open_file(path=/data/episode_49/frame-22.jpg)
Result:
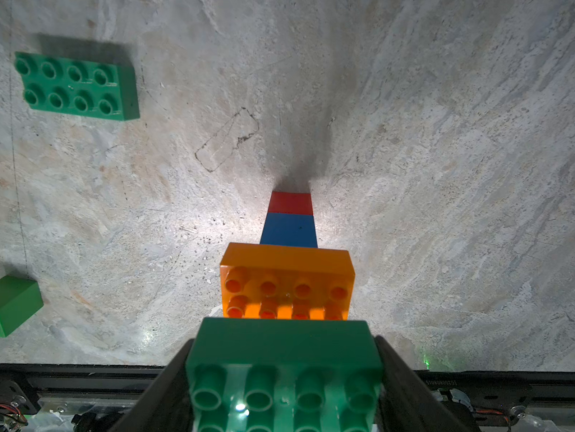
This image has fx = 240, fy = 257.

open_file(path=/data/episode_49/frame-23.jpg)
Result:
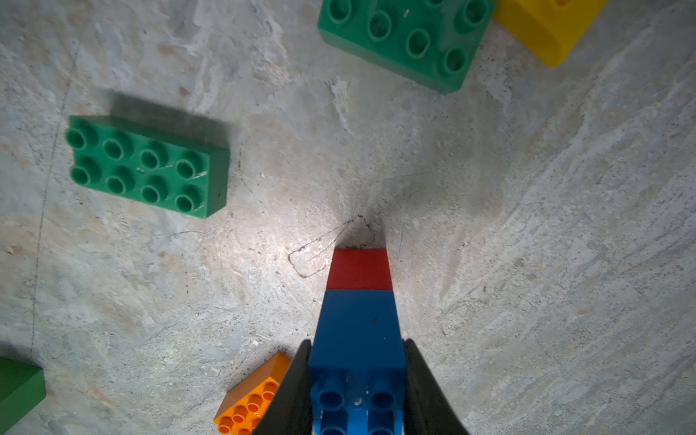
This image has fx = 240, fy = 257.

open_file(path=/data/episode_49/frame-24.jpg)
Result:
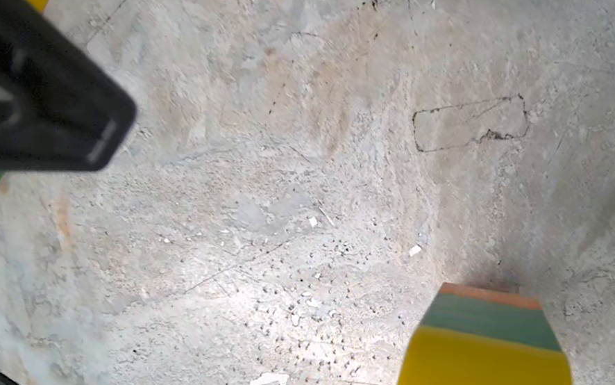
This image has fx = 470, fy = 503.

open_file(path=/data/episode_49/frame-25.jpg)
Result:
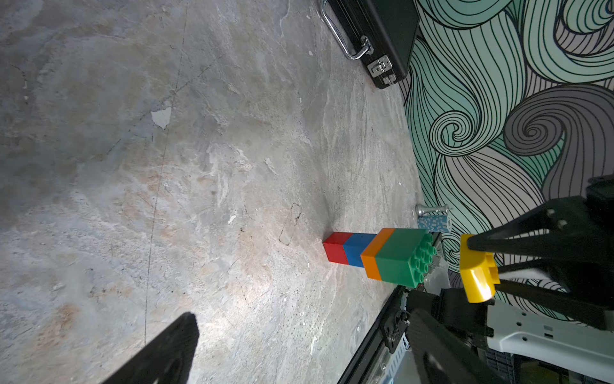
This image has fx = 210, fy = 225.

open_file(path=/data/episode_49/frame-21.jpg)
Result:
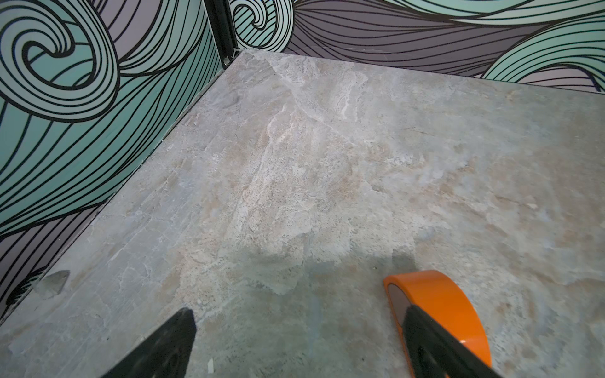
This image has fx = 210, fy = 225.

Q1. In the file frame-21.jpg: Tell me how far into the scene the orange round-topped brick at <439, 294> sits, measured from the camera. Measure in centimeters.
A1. 12.7

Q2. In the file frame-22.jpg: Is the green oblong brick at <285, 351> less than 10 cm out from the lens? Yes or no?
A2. Yes

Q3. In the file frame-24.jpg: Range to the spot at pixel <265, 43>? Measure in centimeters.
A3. 26.0

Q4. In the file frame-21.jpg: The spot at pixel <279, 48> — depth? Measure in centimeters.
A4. 39.0

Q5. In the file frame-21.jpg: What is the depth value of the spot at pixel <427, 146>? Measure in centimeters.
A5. 24.5

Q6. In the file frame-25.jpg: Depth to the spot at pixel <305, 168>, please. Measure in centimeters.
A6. 32.0

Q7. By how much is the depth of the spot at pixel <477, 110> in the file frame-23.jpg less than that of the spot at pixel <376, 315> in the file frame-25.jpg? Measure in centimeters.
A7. 29.3

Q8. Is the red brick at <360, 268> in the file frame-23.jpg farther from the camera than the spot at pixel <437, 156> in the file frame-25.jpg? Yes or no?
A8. No

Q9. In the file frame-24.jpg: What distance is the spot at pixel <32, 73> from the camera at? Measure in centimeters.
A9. 7.9

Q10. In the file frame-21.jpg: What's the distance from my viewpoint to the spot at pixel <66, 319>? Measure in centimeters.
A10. 16.0

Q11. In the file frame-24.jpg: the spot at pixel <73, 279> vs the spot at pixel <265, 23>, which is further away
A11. spot at pixel <73, 279>

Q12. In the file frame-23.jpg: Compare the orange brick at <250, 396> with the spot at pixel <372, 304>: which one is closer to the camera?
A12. spot at pixel <372, 304>

